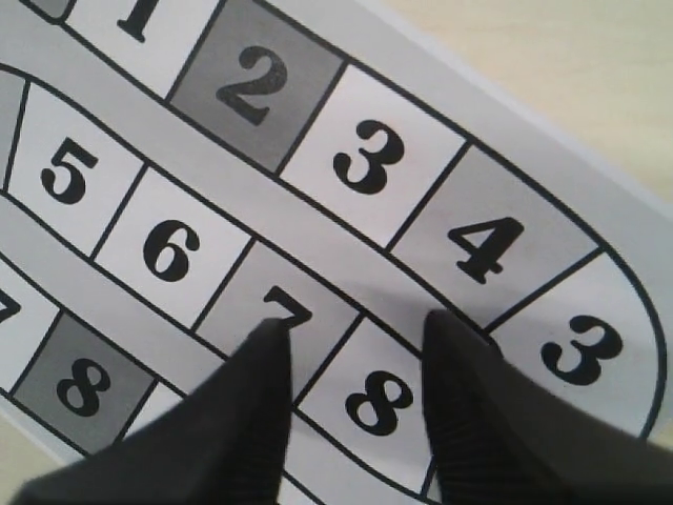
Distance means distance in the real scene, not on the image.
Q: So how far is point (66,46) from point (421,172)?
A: About 13.2cm
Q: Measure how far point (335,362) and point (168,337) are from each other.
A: About 6.4cm
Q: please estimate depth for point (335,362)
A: About 18.1cm
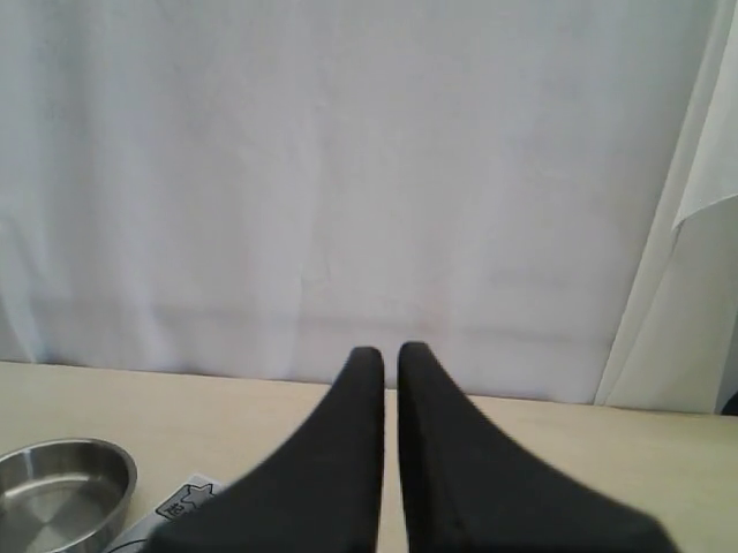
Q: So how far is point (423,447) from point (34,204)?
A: About 89.9cm
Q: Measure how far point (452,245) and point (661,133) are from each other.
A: About 30.7cm
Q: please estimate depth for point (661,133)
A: About 74.9cm
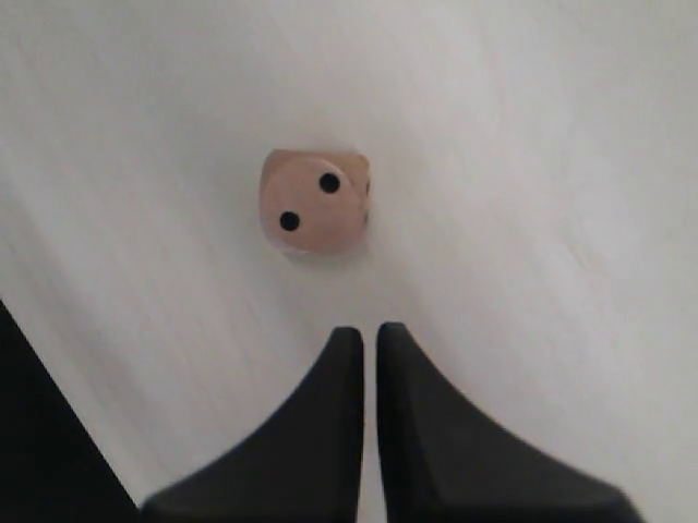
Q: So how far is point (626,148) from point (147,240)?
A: About 15.8cm
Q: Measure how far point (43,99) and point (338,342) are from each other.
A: About 13.9cm
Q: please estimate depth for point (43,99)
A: About 17.8cm
